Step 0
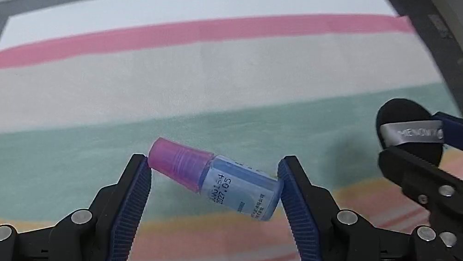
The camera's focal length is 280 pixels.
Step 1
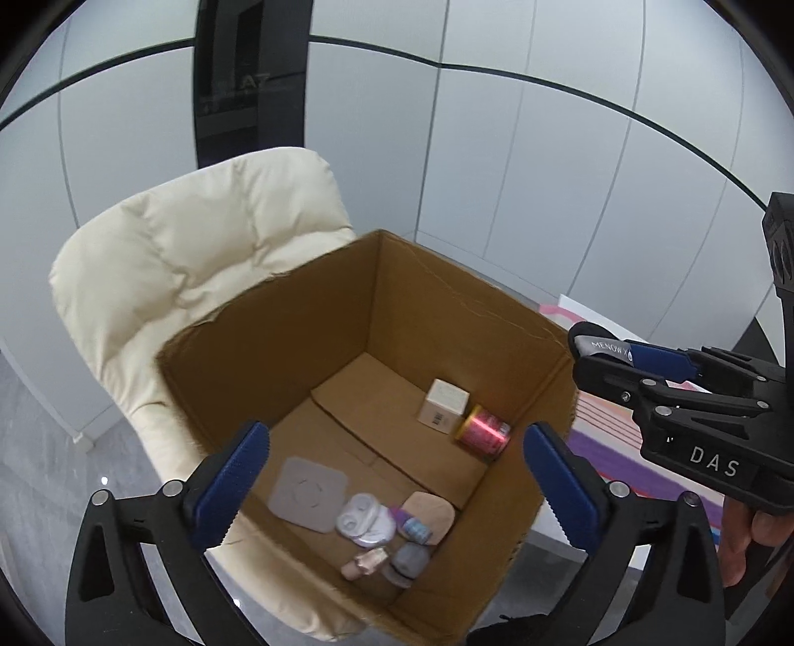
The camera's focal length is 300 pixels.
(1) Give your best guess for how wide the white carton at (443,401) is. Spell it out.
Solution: five centimetres
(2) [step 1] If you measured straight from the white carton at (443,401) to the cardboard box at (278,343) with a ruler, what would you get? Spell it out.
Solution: twenty-two centimetres
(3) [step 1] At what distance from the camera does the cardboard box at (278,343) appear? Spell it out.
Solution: thirty-one centimetres
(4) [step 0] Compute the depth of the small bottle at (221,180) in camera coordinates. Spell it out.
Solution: eleven centimetres
